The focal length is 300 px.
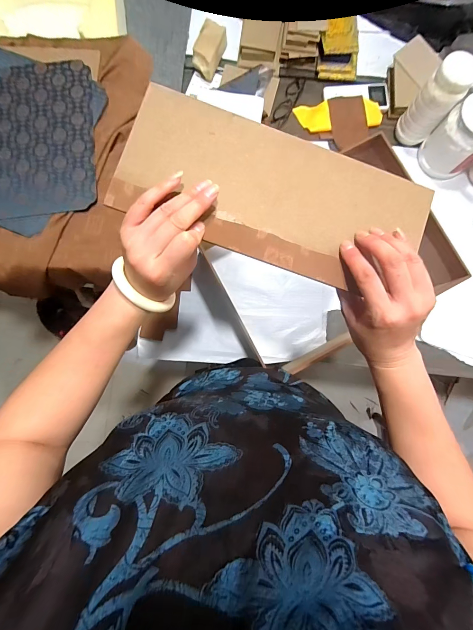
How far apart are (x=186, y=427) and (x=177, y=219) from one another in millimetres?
176

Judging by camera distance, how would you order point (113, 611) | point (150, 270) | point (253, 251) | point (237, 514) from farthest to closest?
point (253, 251), point (150, 270), point (237, 514), point (113, 611)

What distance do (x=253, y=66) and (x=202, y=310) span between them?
63.3cm

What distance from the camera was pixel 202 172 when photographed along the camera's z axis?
297 mm

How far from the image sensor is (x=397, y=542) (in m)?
0.174

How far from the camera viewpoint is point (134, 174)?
0.293 m

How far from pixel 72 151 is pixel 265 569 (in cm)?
65.0

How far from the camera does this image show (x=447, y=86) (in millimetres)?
578

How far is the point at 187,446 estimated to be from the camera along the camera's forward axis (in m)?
0.217

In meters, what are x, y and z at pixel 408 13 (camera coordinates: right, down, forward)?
(0.424, -0.741, 0.734)

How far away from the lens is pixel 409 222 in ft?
1.023

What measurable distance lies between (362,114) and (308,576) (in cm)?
90.2

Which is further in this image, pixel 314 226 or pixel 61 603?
pixel 314 226

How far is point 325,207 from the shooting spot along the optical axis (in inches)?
12.01

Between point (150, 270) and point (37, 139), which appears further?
point (37, 139)

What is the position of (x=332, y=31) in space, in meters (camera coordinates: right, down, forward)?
(0.222, -0.656, 0.690)

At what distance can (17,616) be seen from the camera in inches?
5.43

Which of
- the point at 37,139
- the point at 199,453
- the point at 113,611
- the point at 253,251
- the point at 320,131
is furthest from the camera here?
the point at 320,131

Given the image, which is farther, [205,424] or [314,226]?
[314,226]

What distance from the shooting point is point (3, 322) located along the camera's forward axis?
1509 millimetres

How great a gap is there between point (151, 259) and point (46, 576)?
0.216m

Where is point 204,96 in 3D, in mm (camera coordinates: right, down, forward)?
(-81, -544, 743)

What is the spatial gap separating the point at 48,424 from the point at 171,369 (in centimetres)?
112.7
